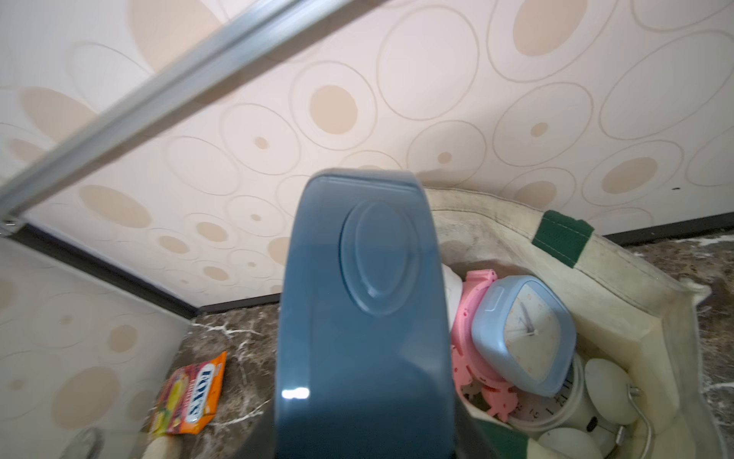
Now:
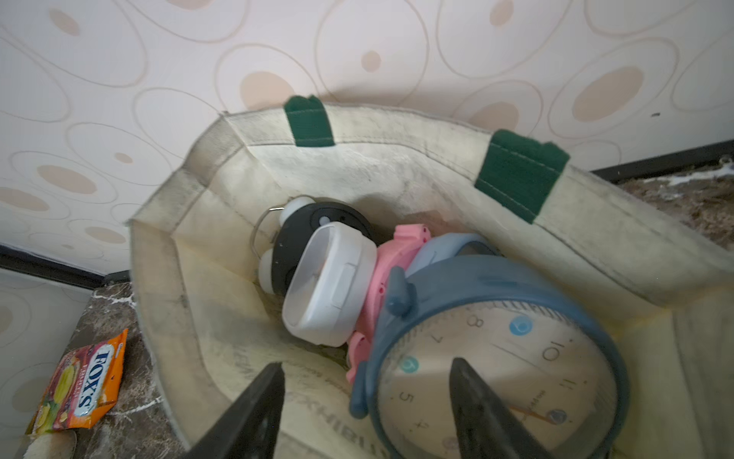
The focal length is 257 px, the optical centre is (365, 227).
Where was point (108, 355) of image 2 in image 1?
[211, 372]
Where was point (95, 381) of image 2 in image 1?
[201, 394]
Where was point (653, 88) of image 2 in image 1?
[668, 170]
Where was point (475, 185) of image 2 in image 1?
[532, 242]
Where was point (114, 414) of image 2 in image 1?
[213, 425]
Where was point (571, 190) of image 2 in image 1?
[596, 248]
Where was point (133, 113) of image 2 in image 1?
[276, 189]
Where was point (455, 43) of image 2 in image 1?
[505, 146]
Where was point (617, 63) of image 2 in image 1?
[632, 155]
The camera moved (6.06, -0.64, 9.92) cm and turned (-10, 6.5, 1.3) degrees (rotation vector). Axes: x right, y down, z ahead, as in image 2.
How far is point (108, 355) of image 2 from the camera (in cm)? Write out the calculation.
Same point in image 1: (211, 372)
Lens distortion: small, but non-square pixels can throw off triangulation
Depth ≈ 43.8 cm
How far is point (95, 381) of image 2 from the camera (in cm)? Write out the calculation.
Same point in image 1: (201, 394)
Lens distortion: small, but non-square pixels can throw off triangulation
Depth ≈ 41.8 cm
